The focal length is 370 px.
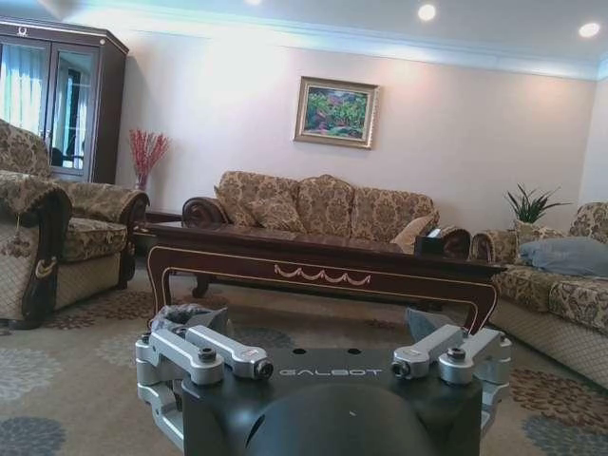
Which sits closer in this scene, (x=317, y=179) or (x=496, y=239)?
(x=496, y=239)

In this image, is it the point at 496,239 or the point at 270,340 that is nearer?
the point at 270,340

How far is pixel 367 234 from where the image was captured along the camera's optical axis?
11.146 ft

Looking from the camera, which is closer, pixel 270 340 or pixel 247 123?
pixel 270 340

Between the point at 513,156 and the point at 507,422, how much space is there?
3.209 metres

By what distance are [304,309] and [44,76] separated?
3.189 metres

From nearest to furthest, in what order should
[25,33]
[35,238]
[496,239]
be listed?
[35,238] → [496,239] → [25,33]

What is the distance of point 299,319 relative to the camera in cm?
225.6

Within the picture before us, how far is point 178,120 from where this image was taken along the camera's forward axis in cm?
379.1

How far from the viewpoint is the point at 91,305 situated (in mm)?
2039

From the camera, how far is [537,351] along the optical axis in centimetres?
213.0

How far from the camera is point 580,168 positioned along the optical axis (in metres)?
3.774

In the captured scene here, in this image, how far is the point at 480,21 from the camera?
3.341 meters

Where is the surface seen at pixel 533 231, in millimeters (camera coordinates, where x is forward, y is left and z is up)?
(2476, -1566, -5)

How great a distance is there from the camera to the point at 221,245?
5.737ft

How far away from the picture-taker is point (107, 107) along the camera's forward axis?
3522mm

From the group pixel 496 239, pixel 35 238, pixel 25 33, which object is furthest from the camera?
pixel 25 33

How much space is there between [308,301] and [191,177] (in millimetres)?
1931

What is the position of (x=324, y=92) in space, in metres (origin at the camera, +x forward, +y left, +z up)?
(3.749, -0.250, 1.393)

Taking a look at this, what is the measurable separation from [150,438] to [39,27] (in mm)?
3863

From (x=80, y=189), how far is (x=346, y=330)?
1.898 m

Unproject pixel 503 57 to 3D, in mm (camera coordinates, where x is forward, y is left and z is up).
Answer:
(3739, -2071, 1757)

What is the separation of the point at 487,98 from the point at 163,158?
3.359m
